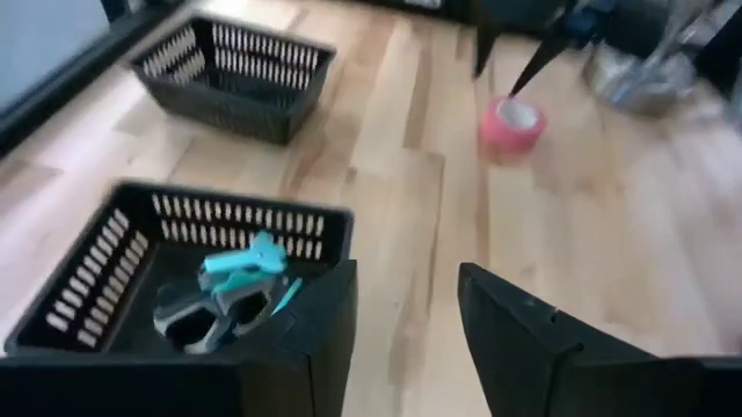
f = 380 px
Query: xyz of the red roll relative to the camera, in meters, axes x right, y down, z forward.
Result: (0.150, -0.096, 0.402)
